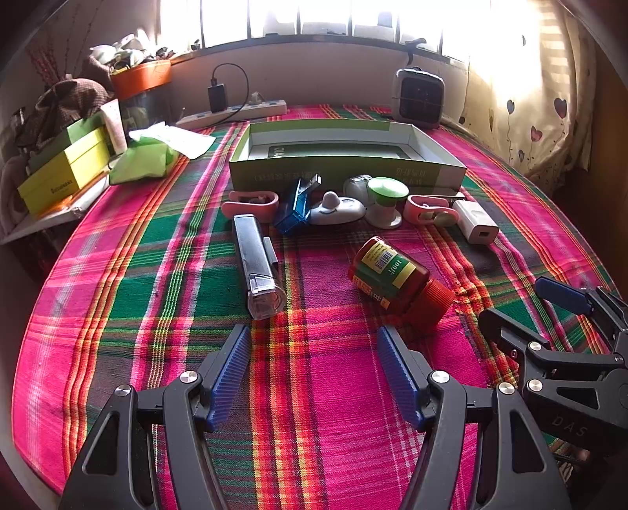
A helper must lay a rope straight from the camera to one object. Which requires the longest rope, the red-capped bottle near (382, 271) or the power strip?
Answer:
the power strip
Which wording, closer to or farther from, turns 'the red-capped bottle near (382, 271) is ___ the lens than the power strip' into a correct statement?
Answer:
closer to
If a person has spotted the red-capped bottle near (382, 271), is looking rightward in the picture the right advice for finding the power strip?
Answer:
no
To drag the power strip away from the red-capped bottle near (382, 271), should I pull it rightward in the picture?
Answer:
no
